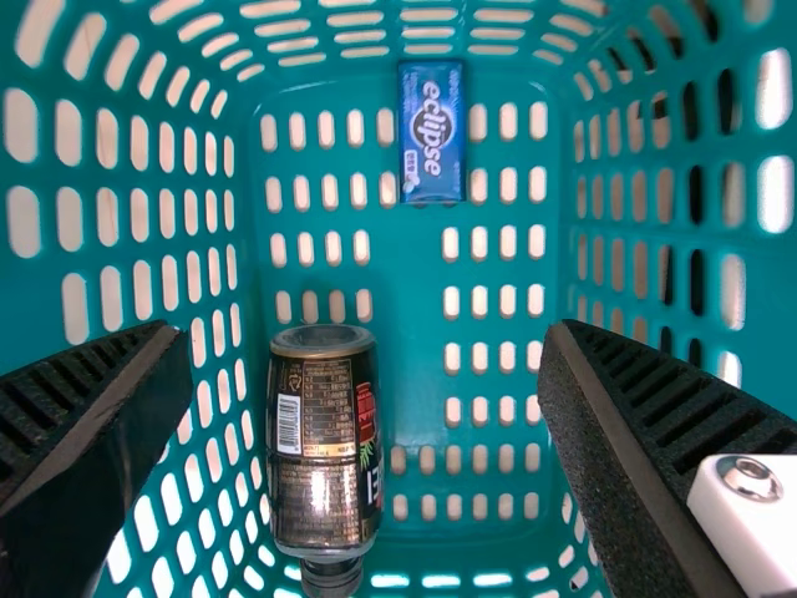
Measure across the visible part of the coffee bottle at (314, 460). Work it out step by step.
Real size ≈ 6.4 cm
Opposite edges: (266, 462), (380, 459)
Size in the image = √((380 − 266)² + (462 − 459)²) = 114 px
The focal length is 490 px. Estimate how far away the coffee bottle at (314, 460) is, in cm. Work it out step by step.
Distance = focal length × real size / size in the image = 490 × 6.4 / 114 = 27.5 cm
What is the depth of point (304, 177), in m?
0.298
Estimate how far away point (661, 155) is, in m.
0.193
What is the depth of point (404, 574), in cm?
32.2
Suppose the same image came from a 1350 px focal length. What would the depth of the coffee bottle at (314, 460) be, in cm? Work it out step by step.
Distance = focal length × real size / size in the image = 1350 × 6.4 / 114 = 75.8 cm
